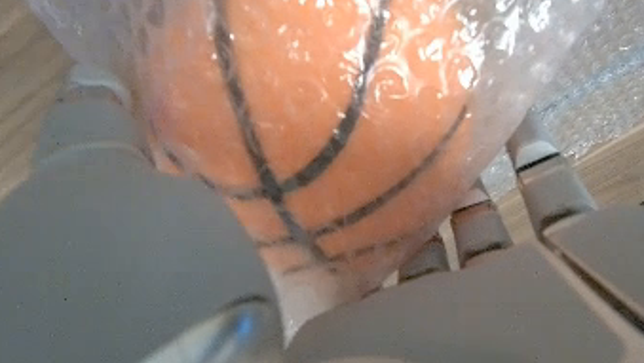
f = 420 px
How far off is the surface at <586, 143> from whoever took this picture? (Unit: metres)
0.322 metres
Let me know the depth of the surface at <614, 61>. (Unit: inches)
10.2 inches
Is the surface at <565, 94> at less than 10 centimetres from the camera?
no
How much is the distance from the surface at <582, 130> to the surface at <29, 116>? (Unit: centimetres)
34.5 centimetres
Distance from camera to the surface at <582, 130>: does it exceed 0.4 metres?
no
